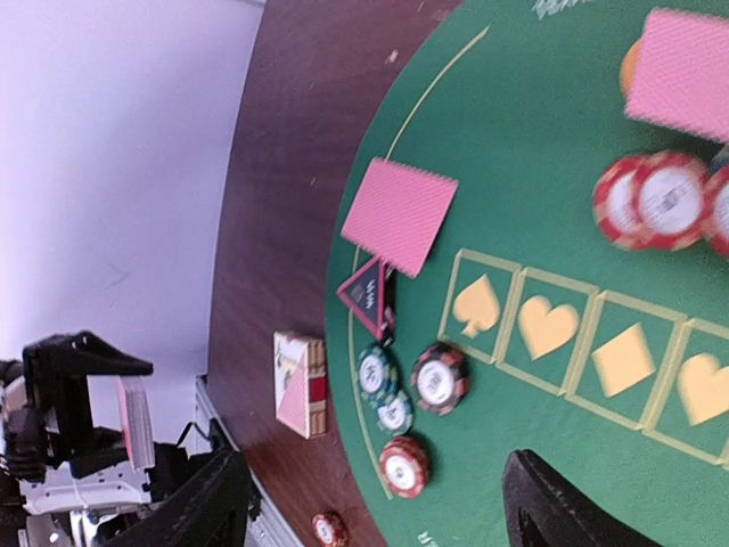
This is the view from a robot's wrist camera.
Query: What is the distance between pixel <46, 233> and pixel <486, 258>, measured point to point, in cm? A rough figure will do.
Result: Around 63 cm.
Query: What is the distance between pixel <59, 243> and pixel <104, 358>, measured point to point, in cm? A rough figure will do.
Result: Around 40 cm.
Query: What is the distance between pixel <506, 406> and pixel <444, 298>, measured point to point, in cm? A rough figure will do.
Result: Around 8 cm.
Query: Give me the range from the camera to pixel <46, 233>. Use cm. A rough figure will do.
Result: Close to 46 cm.
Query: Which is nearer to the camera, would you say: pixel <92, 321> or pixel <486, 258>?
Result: Pretty sure it's pixel <486, 258>.
